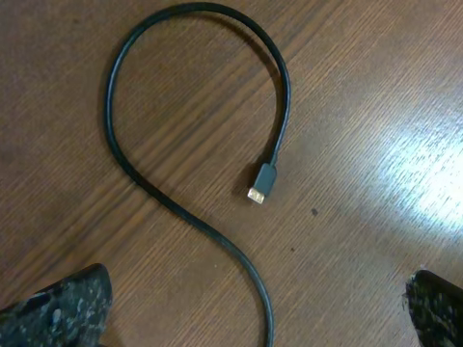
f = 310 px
**Question:** From the tips of the fingers, how far forward along the approach axis is the black USB plug at [267, 174]?
A) 22.6 cm
B) 12.1 cm
**Answer:** B)

**Question:** Which direction and how far sideways to align the fingertips with the black USB plug at [267, 174], in centimetres?
**Answer:** Right: 0.1 cm

